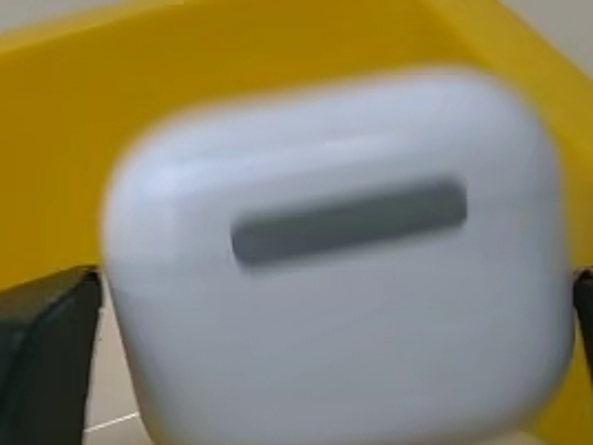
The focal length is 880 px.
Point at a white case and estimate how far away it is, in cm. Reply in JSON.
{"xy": [335, 262], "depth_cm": 8.9}
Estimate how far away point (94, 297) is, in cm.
9.6
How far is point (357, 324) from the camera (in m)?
0.09
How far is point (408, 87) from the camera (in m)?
0.10
